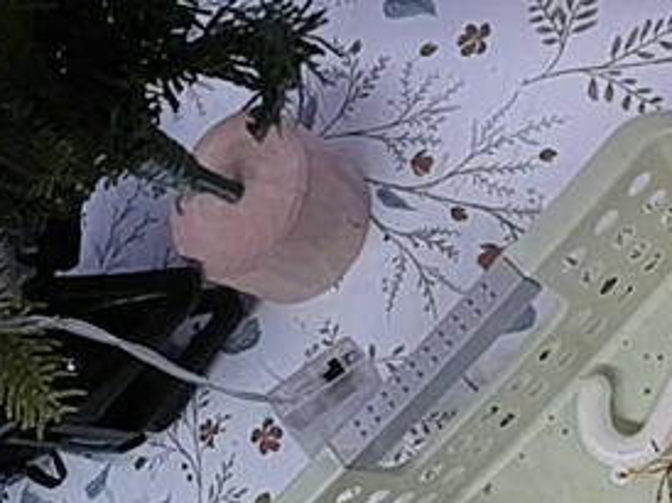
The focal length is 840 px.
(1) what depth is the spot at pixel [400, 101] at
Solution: 37.6 cm.
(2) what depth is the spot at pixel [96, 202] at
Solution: 48.4 cm.
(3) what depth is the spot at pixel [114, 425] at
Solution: 36.7 cm.
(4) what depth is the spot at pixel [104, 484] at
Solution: 42.5 cm.
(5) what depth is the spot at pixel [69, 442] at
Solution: 36.3 cm.
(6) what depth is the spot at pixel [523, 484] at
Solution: 29.9 cm.
